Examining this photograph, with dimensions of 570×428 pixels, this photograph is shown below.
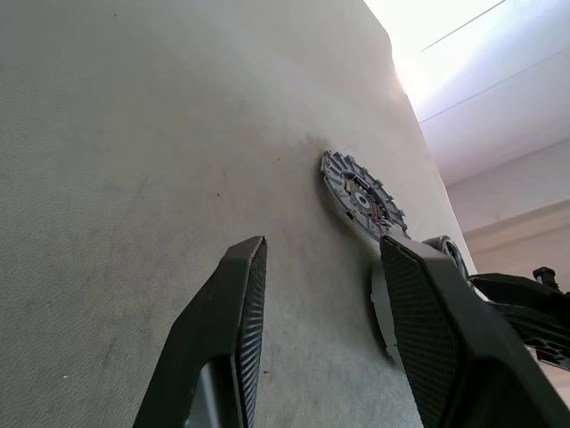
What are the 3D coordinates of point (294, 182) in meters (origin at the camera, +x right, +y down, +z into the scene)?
(0.005, -0.023, 0.226)

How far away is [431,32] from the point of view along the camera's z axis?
36.44 inches

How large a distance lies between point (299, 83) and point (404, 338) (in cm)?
25.0

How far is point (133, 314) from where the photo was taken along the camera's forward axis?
0.116 m

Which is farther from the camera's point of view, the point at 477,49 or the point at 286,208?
the point at 477,49

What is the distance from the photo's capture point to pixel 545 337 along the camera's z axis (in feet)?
0.760

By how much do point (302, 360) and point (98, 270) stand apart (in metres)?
0.104

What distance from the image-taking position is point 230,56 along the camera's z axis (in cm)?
22.3

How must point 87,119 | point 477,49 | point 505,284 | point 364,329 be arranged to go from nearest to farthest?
point 87,119 → point 364,329 → point 505,284 → point 477,49

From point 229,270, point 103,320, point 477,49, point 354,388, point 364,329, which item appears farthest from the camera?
point 477,49

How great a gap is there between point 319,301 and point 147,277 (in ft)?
0.344

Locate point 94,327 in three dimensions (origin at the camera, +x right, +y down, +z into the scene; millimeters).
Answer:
(-59, 34, 105)

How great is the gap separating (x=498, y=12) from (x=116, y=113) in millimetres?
1086

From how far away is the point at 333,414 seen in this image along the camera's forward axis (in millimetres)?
174

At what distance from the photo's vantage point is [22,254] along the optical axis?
0.322 feet

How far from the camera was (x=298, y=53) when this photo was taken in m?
0.317

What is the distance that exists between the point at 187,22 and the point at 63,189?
13.7cm

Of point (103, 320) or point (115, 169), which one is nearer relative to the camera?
point (103, 320)

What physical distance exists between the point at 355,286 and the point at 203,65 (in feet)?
0.556

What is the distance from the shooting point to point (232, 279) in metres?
0.081

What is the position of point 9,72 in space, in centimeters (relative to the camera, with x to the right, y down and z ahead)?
(-9.4, -4.9, 11.4)

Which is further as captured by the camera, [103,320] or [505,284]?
[505,284]

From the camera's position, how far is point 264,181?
20.3 cm
